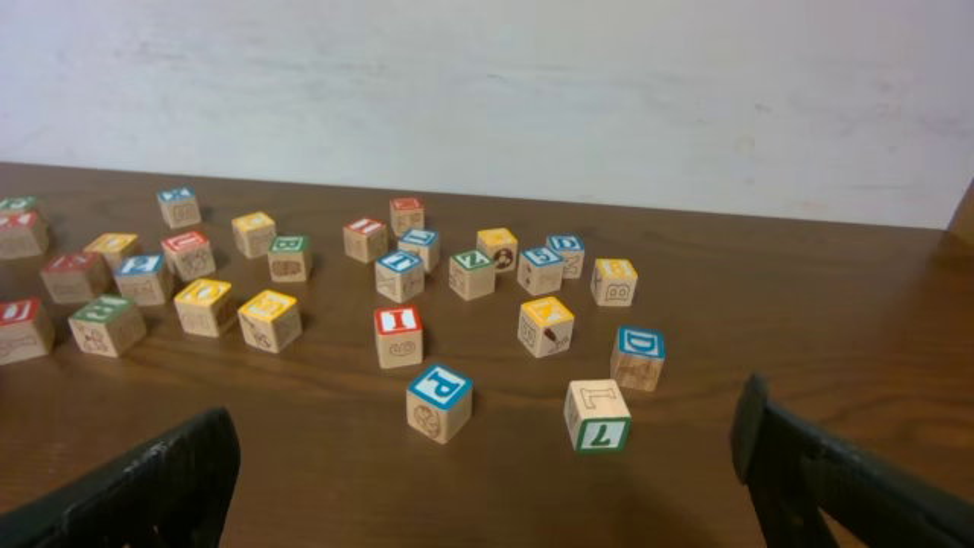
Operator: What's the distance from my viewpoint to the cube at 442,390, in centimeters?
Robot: It's about 29.1 cm away.
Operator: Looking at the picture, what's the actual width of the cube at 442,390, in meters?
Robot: Something like 0.041 m.
